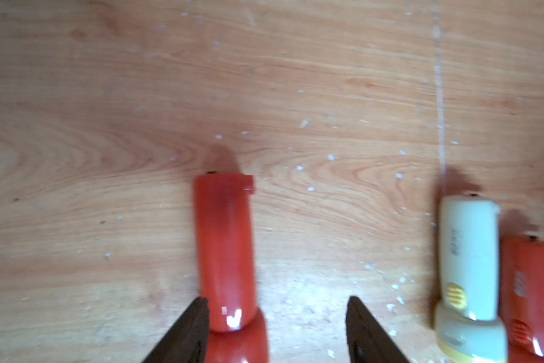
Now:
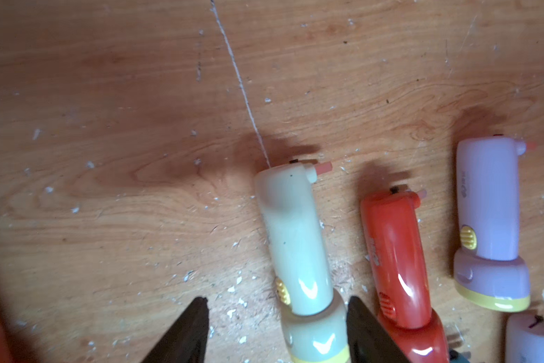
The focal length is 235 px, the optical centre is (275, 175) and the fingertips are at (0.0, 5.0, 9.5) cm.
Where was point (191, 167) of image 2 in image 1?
[393, 178]
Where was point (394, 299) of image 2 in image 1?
[531, 328]
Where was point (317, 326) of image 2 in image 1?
[485, 330]
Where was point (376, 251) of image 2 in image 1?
[521, 283]
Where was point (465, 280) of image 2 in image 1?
out of view
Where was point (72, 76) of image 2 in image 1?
[338, 89]
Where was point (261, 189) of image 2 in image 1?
[453, 211]
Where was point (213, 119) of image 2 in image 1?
[416, 146]
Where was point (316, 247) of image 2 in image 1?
[493, 267]
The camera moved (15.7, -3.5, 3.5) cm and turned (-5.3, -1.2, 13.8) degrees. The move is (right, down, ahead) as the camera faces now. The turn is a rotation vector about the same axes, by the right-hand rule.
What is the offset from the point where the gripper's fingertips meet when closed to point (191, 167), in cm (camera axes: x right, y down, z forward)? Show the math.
Match in image 1: (393, 178)
Lens distortion: small
With the camera's turn undone = (393, 178) rotated by (5.3, 1.2, -13.8) degrees = (395, 127)
Parallax in x = 395 - 191 = 204 px
Pixels from centre = 395 - 275 = 120 px
Depth = (focal length × move right - pixels from centre × move ahead) / parallax = (235 × 15.7 - 120 × 3.5) / 204 = (3689.5 - 420) / 204 = 3269.5 / 204 = 16.0 cm
Right of the camera = (x - centre x) × depth / focal length = (191 - 275) × 16.0 / 235 = -5.7 cm
Down from the camera = (y - centre y) × depth / focal length = (167 - 175) × 16.0 / 235 = -0.5 cm
From the fingertips = (right, down, depth) - fingertips = (-5.7, -0.5, 16.0) - (0.0, 5.0, 9.5) = (-5.7, -5.5, 6.5) cm
Is that point where the fingertips would close? no
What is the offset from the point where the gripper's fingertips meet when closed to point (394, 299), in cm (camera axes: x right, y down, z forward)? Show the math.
Match in image 1: (531, 328)
Lens distortion: small
With the camera's turn undone = (531, 328) rotated by (5.3, 1.2, -13.8) degrees = (557, 239)
Parallax in x = 557 - 394 = 163 px
Pixels from centre = 557 - 275 = 282 px
Depth = (focal length × move right - pixels from centre × move ahead) / parallax = (235 × 15.7 - 282 × 3.5) / 163 = (3689.5 - 987) / 163 = 2702.5 / 163 = 16.6 cm
Right of the camera ≈ 8.4 cm
Down from the camera ≈ 8.2 cm
From the fingertips = (right, down, depth) - fingertips = (8.4, 8.2, 16.6) - (0.0, 5.0, 9.5) = (8.4, 3.2, 7.1) cm
Is that point where the fingertips would close? no
